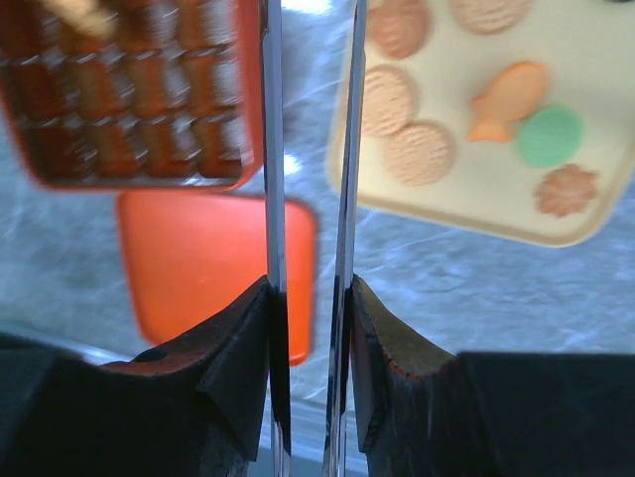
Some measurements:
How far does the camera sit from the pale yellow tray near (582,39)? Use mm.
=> Close to 258 mm.
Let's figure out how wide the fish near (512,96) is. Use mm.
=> Something like 34 mm.
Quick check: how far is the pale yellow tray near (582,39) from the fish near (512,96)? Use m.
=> The distance is about 0.057 m.
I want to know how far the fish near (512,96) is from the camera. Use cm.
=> Around 26.5 cm.
